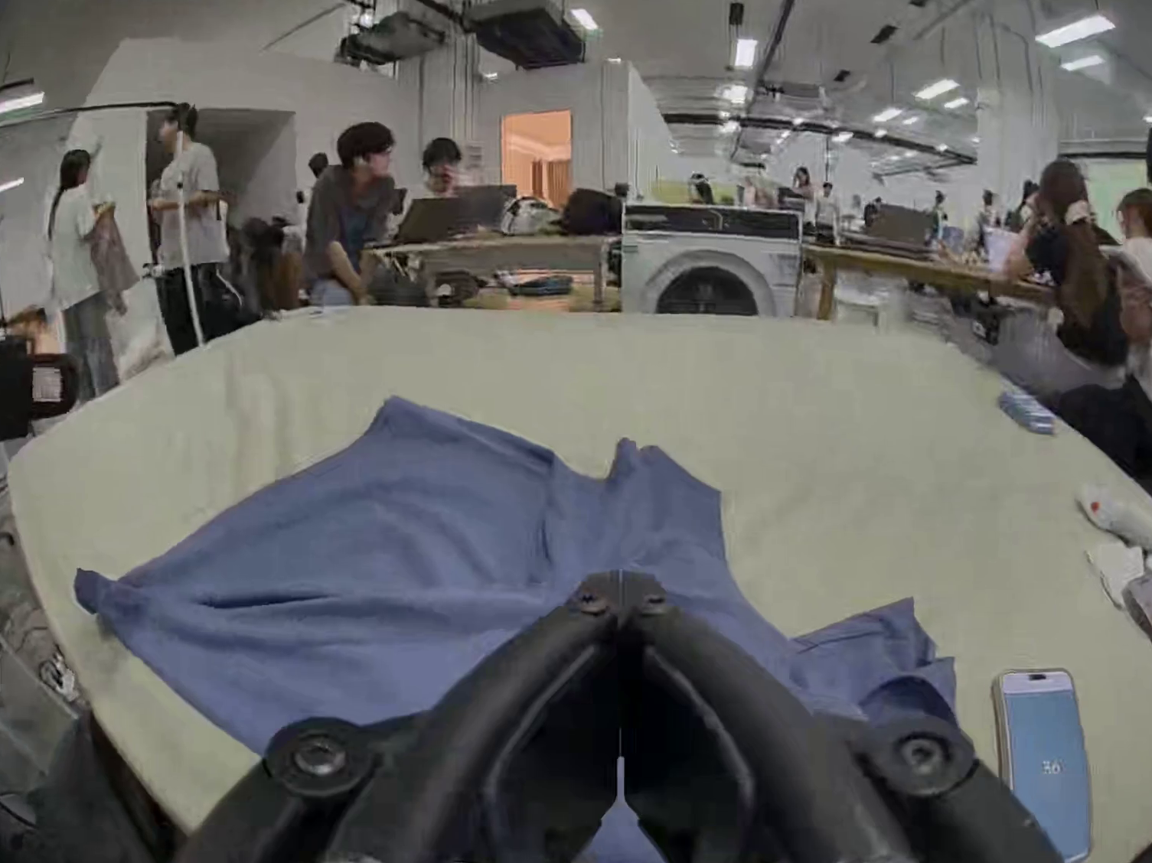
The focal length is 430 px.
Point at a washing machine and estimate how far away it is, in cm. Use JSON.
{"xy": [732, 261], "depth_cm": 132.9}
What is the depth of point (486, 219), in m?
1.687
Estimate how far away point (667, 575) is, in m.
0.278
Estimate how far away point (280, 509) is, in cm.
32.1
